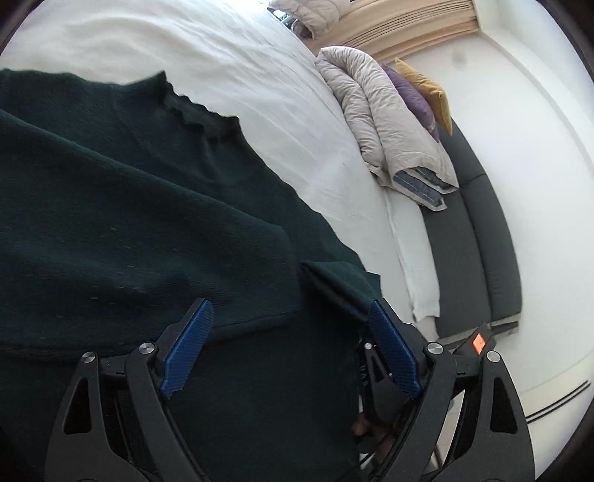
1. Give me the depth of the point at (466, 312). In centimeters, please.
~91.7 centimeters.
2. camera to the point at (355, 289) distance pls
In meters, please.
~0.193 meters.
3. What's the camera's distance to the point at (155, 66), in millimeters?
~153 millimeters.
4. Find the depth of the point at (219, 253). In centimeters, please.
~14.9 centimeters.
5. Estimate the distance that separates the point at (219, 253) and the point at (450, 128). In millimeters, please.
~1378 millimeters.
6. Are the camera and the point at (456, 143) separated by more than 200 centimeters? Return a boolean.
False
